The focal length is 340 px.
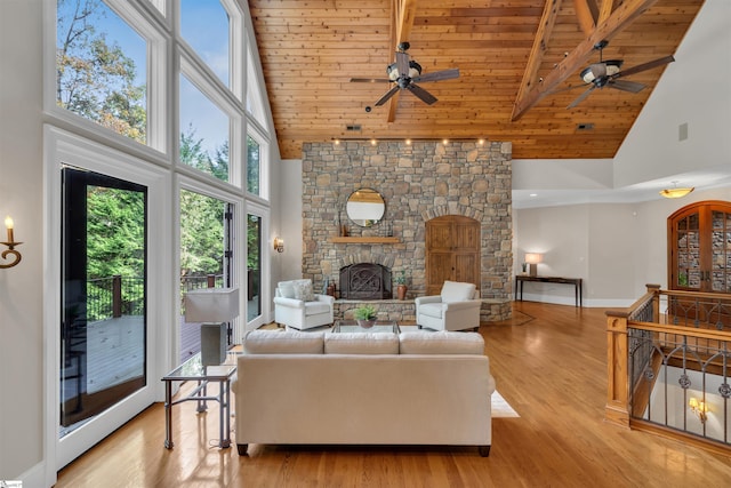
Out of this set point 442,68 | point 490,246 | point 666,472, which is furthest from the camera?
point 490,246

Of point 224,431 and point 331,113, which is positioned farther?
point 331,113

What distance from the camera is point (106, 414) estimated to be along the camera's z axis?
9.46 ft

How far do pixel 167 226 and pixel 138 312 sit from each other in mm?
879

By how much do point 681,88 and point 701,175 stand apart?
5.04 ft

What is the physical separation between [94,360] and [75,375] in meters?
0.18

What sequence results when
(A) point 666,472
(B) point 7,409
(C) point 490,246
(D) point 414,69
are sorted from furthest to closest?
1. (C) point 490,246
2. (D) point 414,69
3. (A) point 666,472
4. (B) point 7,409

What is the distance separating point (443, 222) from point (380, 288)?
6.85 feet

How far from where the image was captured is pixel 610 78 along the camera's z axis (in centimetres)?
456

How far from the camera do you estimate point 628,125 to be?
278 inches

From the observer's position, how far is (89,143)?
2.58 meters

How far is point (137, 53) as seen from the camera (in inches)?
131

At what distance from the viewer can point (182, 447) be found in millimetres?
2771

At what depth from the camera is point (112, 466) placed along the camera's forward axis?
2.51 metres

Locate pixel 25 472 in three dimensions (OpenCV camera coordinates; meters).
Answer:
(-2.10, 1.41, 2.11)

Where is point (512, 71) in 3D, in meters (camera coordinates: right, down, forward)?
(2.71, -3.19, 6.31)

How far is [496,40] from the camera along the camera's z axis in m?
5.92

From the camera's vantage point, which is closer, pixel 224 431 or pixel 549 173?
pixel 224 431

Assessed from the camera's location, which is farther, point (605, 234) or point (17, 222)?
point (605, 234)

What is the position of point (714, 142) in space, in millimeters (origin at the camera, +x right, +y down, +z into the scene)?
(5335, -1554, 5219)

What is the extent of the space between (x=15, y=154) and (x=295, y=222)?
5.94 meters

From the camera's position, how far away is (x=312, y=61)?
248 inches

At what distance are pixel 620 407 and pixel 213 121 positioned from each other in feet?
19.2
